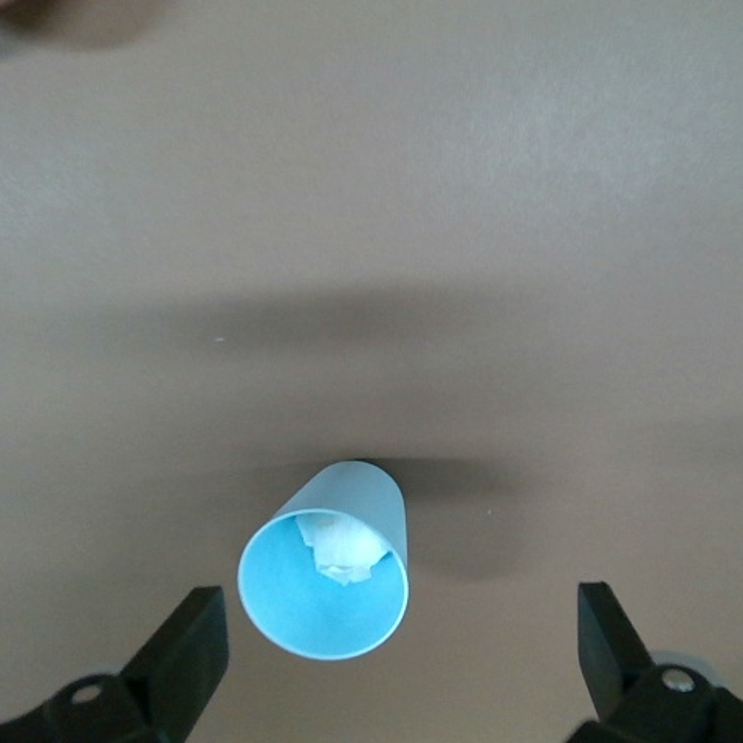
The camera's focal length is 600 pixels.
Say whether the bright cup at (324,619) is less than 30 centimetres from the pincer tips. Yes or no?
yes
